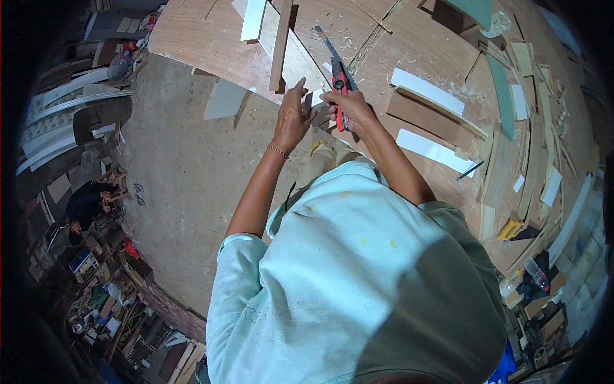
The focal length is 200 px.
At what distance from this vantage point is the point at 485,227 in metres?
0.464

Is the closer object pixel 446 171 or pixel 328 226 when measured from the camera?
pixel 328 226

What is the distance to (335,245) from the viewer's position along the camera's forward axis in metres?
0.230

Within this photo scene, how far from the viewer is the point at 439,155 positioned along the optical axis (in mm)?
424

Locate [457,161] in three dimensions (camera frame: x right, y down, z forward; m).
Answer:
(0.369, -0.099, 0.420)

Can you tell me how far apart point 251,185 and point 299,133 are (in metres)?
0.128

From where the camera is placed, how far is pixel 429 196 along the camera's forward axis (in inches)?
11.76

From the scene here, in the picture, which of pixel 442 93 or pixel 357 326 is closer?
pixel 357 326

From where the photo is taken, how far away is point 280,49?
13.78 inches

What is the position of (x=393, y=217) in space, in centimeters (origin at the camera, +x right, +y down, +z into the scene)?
(9.4, 2.4, 23.4)

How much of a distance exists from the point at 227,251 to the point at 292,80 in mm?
378

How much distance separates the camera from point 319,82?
38.3 cm

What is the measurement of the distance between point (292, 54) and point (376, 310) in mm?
493

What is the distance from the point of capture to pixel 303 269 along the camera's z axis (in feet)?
0.710

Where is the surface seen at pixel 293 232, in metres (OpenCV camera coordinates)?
(-0.031, 0.043, 0.253)

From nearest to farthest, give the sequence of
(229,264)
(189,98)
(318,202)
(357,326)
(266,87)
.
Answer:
(357,326) → (229,264) → (318,202) → (266,87) → (189,98)

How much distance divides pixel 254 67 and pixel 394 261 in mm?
508

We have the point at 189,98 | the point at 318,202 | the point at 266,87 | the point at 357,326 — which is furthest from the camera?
the point at 189,98

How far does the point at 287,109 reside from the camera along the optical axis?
0.320 meters

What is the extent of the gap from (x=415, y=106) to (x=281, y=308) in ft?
1.505

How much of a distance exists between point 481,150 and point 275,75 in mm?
566

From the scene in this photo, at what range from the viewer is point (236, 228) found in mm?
326

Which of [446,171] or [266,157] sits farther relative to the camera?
[446,171]
